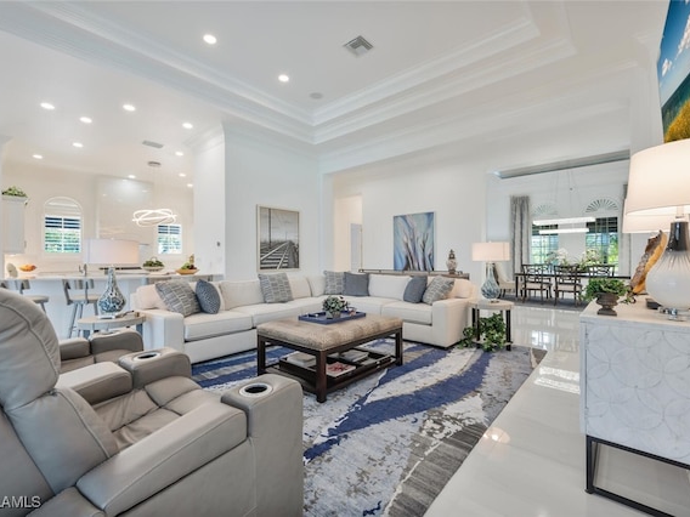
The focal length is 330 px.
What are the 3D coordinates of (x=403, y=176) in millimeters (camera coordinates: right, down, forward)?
(1349, -1881, 7573)

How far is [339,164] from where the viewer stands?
6.60 meters

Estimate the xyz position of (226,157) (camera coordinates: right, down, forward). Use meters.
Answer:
(-1.90, -1.63, 5.32)

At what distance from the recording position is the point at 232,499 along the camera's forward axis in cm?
105

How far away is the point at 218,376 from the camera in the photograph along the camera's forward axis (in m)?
3.05

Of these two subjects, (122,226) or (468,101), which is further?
(122,226)

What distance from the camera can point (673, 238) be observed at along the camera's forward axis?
1.49m

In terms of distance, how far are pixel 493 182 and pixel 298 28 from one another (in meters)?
7.83

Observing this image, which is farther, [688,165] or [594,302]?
[594,302]

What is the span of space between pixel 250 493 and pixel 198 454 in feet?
0.92

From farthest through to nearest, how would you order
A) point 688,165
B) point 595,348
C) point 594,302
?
point 594,302
point 595,348
point 688,165

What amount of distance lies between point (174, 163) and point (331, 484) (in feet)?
24.2

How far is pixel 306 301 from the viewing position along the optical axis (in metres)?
4.74

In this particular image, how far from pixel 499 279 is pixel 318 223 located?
170 inches

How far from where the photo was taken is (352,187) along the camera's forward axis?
847 centimetres

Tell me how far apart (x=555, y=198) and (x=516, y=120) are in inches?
225

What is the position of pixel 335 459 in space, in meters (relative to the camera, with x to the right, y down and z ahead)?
(-0.05, 1.11, 1.83)

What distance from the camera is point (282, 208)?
6.18 m

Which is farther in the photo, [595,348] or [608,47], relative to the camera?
[608,47]

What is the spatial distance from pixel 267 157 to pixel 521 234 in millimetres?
7574

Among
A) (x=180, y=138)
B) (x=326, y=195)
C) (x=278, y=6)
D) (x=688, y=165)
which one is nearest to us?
(x=688, y=165)

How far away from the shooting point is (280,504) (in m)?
1.22

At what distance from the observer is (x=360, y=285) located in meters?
5.19
